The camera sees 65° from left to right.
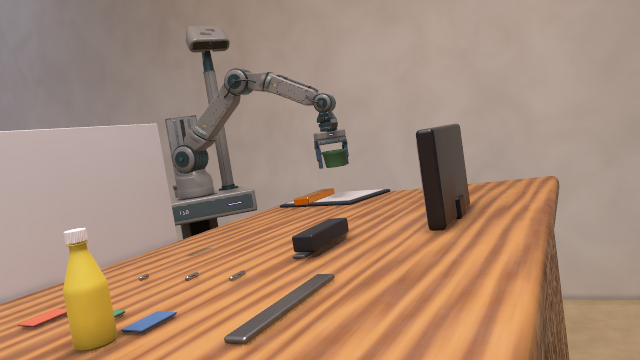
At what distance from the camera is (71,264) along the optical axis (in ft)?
2.19

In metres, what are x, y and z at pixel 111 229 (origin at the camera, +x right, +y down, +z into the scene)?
(-0.530, 0.126, 1.279)

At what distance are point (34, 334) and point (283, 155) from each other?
2714 mm

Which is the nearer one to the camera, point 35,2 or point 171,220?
point 171,220

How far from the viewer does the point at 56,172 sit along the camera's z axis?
3.807ft

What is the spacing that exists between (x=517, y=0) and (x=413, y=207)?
1798 mm

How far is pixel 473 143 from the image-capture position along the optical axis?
2887 mm

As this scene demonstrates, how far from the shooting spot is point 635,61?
2.49 metres

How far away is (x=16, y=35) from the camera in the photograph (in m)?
4.51

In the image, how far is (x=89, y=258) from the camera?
67.8cm

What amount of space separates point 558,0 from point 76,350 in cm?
273.4

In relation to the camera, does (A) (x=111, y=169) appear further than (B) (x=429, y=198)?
Yes

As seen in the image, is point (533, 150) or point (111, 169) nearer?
point (111, 169)

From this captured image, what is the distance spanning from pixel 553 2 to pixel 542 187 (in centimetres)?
160.4

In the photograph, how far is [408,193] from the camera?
5.801ft

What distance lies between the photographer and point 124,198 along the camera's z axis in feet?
4.35

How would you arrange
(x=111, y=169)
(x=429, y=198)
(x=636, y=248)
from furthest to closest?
1. (x=636, y=248)
2. (x=111, y=169)
3. (x=429, y=198)

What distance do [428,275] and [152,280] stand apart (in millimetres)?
571

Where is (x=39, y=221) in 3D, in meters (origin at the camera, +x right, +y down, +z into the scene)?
(-0.620, 0.092, 1.112)

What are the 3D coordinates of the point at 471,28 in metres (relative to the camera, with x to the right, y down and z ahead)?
(0.845, -0.845, 2.807)

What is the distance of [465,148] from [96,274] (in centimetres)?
252.8

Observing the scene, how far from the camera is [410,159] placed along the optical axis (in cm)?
306.4

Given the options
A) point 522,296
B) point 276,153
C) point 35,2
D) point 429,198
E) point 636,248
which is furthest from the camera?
point 35,2
